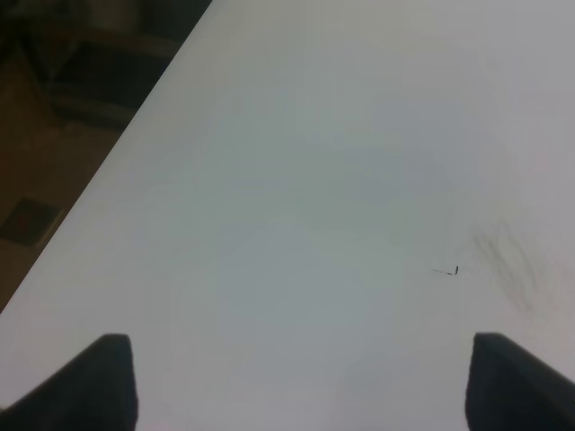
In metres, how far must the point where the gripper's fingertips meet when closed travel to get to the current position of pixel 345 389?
0.27

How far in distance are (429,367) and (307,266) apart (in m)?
0.12

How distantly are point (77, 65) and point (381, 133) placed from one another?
1445mm

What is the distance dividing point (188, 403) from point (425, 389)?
16.3cm

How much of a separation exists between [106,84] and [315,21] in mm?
1206

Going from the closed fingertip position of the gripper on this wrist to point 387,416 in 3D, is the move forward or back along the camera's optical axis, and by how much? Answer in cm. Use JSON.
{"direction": "forward", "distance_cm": 24.3}

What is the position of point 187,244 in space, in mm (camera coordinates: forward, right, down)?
(447, -86, 21)

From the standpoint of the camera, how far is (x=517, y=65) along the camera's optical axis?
1.741ft

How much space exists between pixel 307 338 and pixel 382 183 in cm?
15.2

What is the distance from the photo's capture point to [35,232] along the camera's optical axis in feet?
4.49

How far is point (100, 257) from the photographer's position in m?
0.45

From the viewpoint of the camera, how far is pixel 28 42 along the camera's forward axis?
174.4cm

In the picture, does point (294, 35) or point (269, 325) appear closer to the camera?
point (269, 325)

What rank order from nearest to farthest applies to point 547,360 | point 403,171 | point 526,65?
point 547,360, point 403,171, point 526,65

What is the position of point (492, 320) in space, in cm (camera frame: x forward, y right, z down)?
(39.7, 14.5, 7.3)

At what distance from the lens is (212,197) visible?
0.47 metres

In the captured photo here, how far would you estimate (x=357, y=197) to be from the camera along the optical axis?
18.23 inches

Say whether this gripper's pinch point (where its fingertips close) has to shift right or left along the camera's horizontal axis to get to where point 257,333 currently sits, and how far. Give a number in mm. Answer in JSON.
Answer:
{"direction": "left", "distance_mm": 29}

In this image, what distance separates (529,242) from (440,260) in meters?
0.07

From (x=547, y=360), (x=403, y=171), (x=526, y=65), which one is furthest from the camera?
(x=526, y=65)

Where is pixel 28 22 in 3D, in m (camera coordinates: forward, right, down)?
(1.792, -0.859, -0.639)

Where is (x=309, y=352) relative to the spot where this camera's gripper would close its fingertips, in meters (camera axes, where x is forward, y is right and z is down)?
(0.269, 0.009, 0.066)

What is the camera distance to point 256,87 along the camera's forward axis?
21.36 inches

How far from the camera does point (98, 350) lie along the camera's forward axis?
4.26 inches

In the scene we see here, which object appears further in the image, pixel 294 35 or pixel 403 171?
pixel 294 35

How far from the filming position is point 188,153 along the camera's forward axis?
19.70 inches
